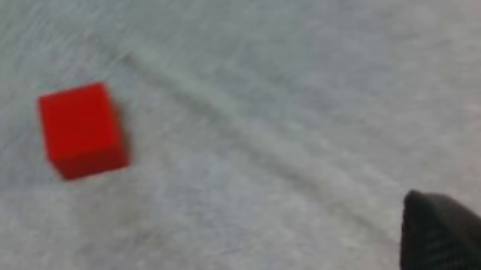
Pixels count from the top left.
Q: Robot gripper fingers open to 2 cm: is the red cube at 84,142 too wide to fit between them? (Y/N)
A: Y
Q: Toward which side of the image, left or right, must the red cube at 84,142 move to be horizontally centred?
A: right
